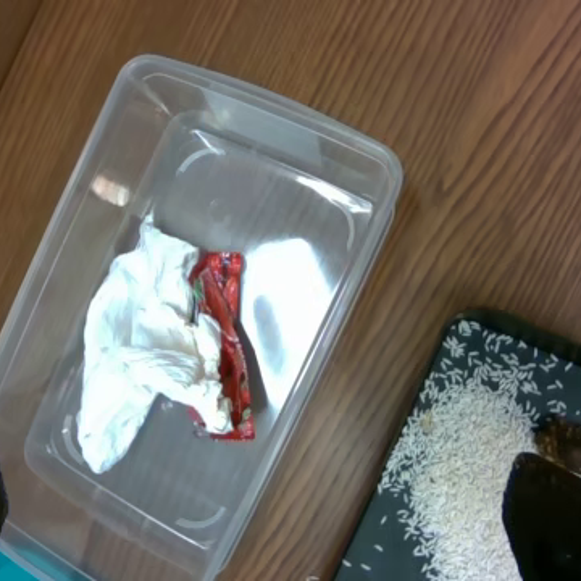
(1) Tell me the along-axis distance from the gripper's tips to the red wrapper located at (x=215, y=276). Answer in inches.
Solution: That'd be 11.2 in.
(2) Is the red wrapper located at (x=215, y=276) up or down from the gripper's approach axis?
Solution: Move the gripper down.
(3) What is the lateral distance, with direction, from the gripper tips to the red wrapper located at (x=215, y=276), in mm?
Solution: Around 29 mm left.
